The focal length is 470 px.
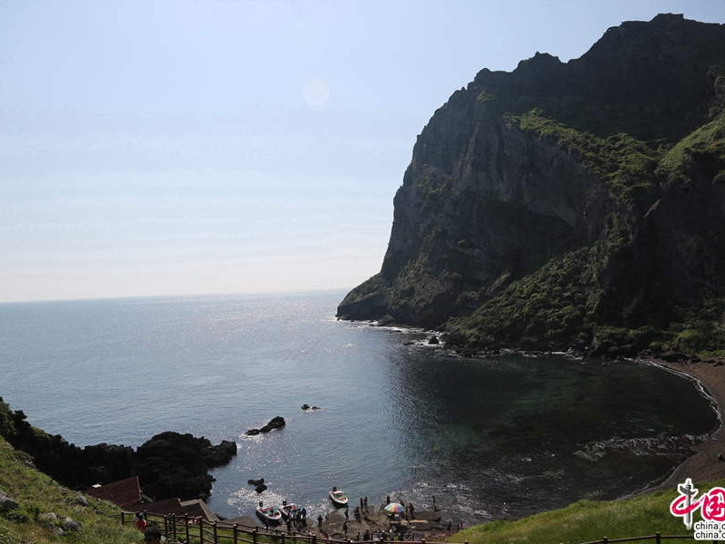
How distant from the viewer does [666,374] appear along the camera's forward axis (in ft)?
249

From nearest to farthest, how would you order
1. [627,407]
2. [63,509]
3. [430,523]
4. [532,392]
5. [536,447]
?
[63,509]
[430,523]
[536,447]
[627,407]
[532,392]

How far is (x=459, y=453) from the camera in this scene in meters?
52.3

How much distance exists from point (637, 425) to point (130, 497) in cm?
5382

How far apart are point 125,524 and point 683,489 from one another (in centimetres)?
2683

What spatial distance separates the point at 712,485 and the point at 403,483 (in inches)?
1117

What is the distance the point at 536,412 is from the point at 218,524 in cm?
4826

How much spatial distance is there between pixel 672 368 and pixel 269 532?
80517 mm

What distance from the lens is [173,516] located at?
21519mm

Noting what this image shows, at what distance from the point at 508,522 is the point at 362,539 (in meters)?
12.7

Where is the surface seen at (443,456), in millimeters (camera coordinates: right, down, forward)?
(9025, 20574, 52125)

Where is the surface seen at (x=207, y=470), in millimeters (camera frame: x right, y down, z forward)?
(-17753, 22764, 53505)

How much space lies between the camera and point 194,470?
170ft

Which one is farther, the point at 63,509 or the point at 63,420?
the point at 63,420

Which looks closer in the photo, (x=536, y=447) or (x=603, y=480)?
(x=603, y=480)

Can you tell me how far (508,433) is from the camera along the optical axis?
56.6m

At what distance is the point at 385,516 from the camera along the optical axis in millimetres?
39662

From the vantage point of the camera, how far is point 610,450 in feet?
160

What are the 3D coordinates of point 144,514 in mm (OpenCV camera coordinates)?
(-12970, 14435, 27687)

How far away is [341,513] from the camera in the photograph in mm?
41569

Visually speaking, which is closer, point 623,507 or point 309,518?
point 623,507

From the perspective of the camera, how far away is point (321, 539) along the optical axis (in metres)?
20.0

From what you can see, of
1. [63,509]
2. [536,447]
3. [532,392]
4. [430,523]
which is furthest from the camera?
[532,392]
